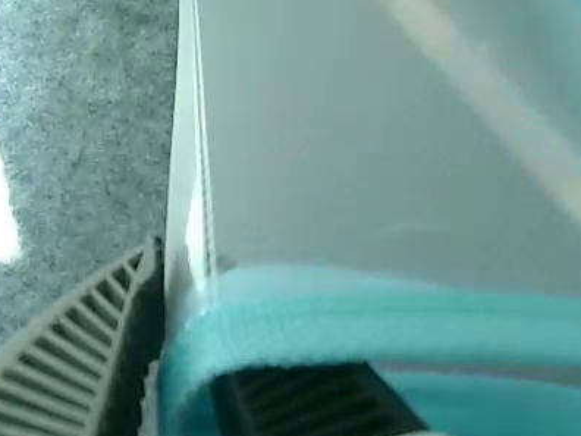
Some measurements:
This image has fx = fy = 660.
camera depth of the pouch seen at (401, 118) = 17.8 cm.
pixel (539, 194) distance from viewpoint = 18.2 cm.
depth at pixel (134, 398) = 8.8 cm.
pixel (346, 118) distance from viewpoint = 17.1 cm.
